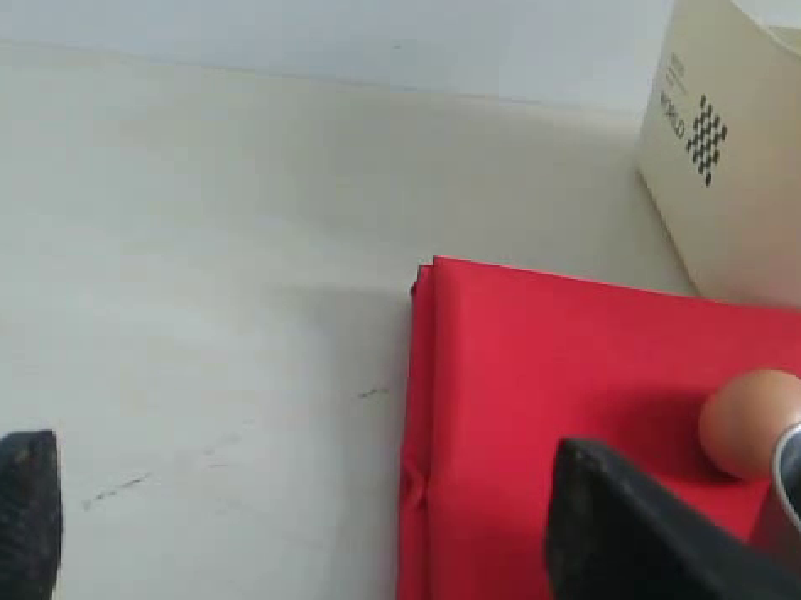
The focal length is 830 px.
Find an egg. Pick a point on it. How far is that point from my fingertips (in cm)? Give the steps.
Where the fingertips would meet: at (317, 493), depth ≈ 12.0 cm
Egg: at (746, 414), depth ≈ 32.0 cm
Ahead = object depth - fingertip depth = 32.0 - 12.0 = 20.0 cm
Right of the fingertips ≈ 16.6 cm
Down from the fingertips ≈ 2.3 cm
Straight-line distance = √(ahead² + right² + down²) = √(20.0² + 16.6² + 2.3²) = 26.1 cm
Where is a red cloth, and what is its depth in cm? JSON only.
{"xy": [524, 359], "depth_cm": 36.3}
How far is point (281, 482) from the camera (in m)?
0.341
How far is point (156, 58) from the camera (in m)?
0.701
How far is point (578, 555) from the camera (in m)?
0.109
